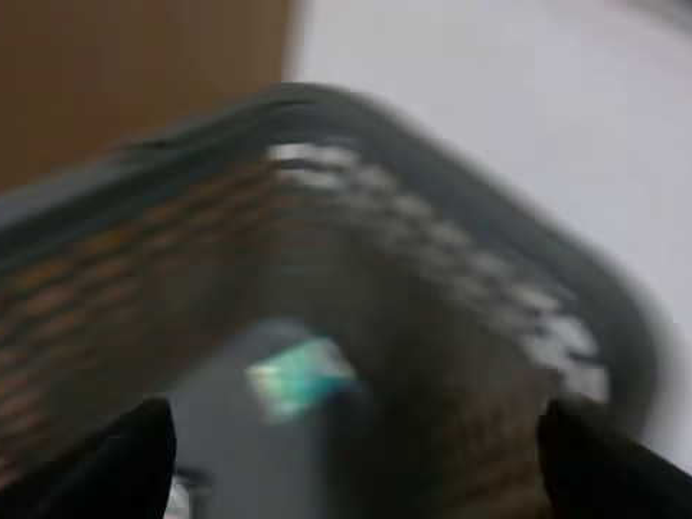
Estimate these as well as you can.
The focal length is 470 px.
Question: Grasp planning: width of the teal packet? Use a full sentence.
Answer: The physical width of the teal packet comes out to 6.2cm.

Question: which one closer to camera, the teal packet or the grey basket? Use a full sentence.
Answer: Measured from the camera, the closer of the teal packet and the grey basket is the grey basket.

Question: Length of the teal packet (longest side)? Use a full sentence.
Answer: The object referred to as the teal packet is roughly 9.3cm long.

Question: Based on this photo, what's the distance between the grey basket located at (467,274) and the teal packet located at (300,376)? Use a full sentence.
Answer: The distance of the grey basket from the teal packet is about 20.1cm.

